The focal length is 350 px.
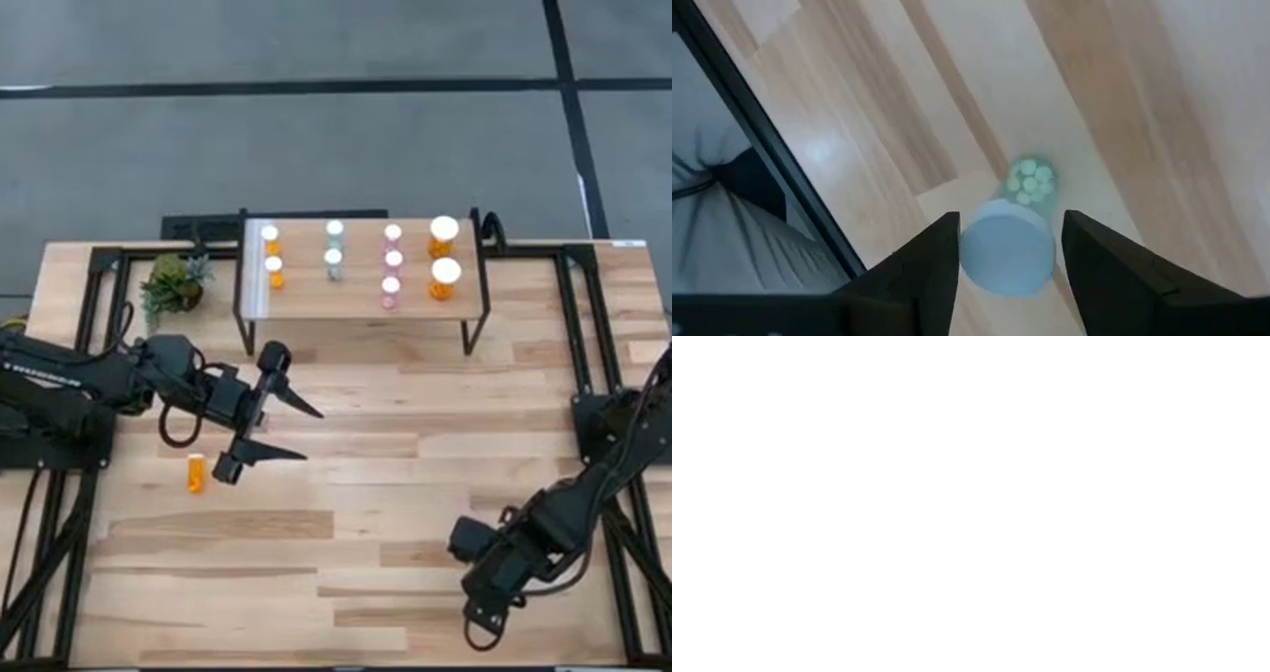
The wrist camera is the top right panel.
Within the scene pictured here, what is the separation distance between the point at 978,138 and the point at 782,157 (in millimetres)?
113

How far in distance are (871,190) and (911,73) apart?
0.212 ft

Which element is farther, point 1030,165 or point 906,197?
point 906,197

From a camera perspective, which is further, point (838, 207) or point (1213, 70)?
point (838, 207)

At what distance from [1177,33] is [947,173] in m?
0.10

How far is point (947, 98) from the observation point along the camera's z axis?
0.483 feet

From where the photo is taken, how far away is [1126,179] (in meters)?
0.13

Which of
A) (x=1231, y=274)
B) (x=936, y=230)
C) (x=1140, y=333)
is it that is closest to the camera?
(x=1140, y=333)

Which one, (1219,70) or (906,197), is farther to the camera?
(906,197)

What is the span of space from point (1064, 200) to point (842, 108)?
0.11m

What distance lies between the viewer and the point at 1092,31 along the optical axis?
12.0 cm

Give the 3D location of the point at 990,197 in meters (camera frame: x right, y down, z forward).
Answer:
(0.009, 0.013, 0.157)

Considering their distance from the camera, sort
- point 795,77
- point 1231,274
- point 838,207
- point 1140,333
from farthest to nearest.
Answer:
1. point 838,207
2. point 795,77
3. point 1231,274
4. point 1140,333

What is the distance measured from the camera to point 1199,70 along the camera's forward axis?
4.48 inches

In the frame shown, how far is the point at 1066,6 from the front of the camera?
12.0 cm

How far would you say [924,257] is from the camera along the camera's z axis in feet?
0.24

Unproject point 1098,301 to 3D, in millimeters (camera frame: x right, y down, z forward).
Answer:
(30, 31, 79)

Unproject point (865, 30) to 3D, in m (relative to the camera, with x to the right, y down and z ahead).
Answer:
(-0.045, -0.059, 0.148)

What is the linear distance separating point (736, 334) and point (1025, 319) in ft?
0.53

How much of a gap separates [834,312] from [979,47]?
0.391ft

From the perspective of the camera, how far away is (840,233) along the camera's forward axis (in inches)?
7.71

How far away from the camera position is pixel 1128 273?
6.6 centimetres

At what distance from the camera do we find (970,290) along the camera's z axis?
181mm
